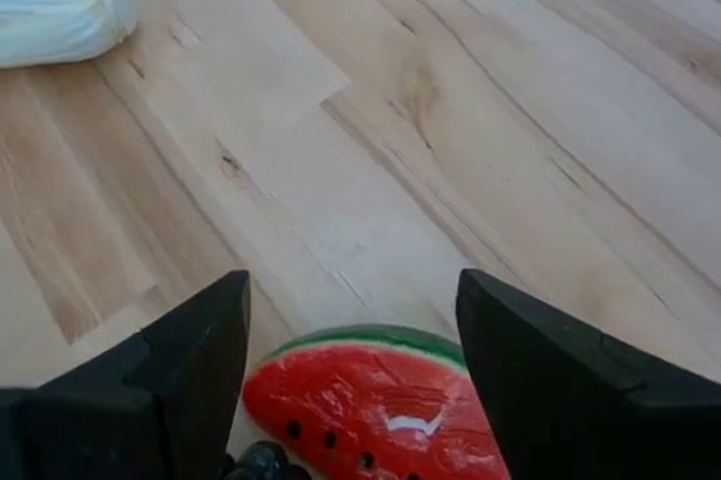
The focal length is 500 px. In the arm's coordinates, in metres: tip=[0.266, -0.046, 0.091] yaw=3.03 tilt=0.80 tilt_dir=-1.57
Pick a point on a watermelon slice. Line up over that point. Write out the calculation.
Watermelon slice: pixel (381, 404)
Spot straight below the gripper: (365, 342)
Offset right in the picture ≈ 0.005 m
Offset up in the picture ≈ -0.019 m
Picture right, in the arm's axes = (cos(yaw), sin(yaw)) = (cos(3.03), sin(3.03)) = (-0.994, 0.111)
Picture up, in the arm's axes = (-sin(yaw), cos(yaw)) = (-0.111, -0.994)
Move = offset right × picture right + offset up × picture up = 0.005 × (-0.994, 0.111) + (-0.019) × (-0.111, -0.994) = (-0.003, 0.019) m
Goal = tip + move = (0.266, -0.046) + (-0.003, 0.019) = (0.263, -0.027) m
Length of the move = √((-0.003)² + 0.019²) = 0.019 m
Lined up already (within 0.02 m)? 0.019 < 0.02, so yes
